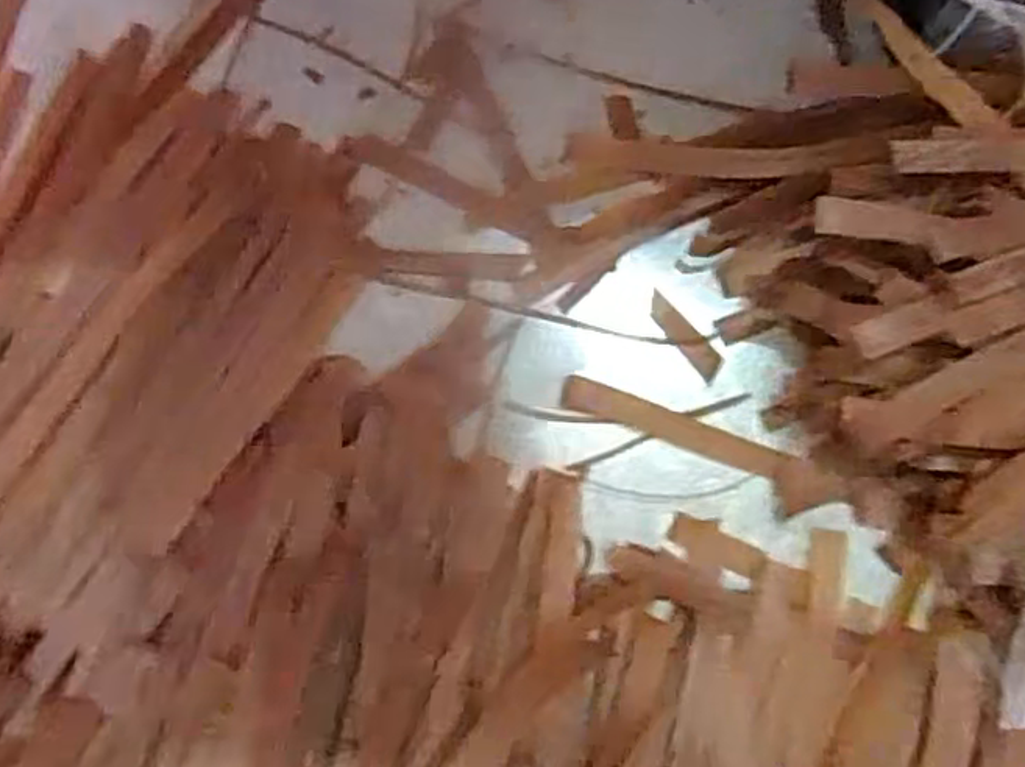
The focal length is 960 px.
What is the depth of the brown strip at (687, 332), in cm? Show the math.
Endpoints: (651, 299), (718, 372)
Physical size: about 5.8 cm
Apparent size = sqrt((718 - 651)^2 + (372 - 299)^2) = 99 px
Depth = focal length * physical size / apparent size = 960 * 5.8 / 99 = 56.2 cm
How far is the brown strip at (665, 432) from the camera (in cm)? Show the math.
Endpoints: (561, 390), (789, 467)
Physical size: about 14.0 cm
Apparent size = sqrt((789 - 561)^2 + (467 - 390)^2) = 241 px
Depth = focal length * physical size / apparent size = 960 * 14.0 / 241 = 55.8 cm
